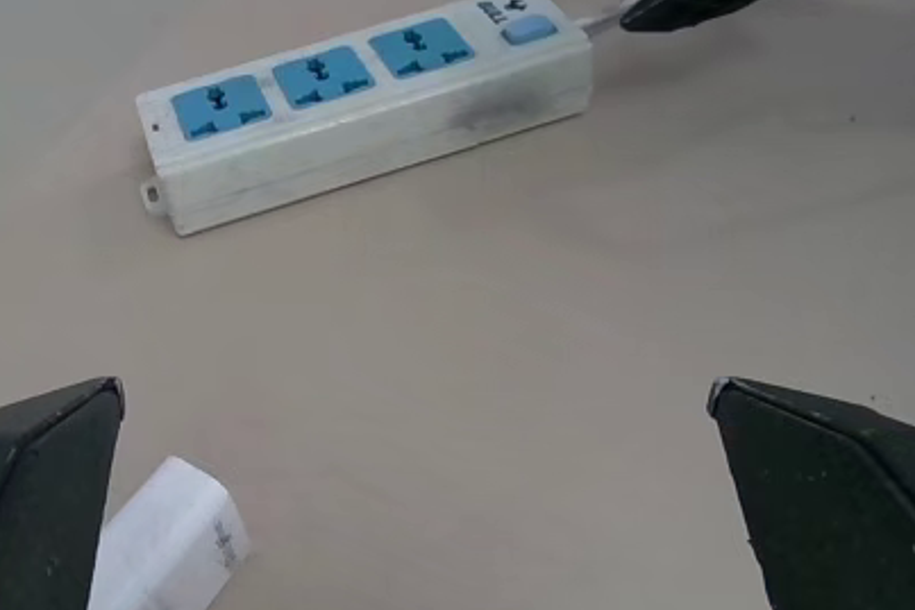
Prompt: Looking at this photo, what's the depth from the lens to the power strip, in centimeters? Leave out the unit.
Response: 32.6

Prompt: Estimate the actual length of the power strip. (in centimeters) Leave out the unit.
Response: 16.9

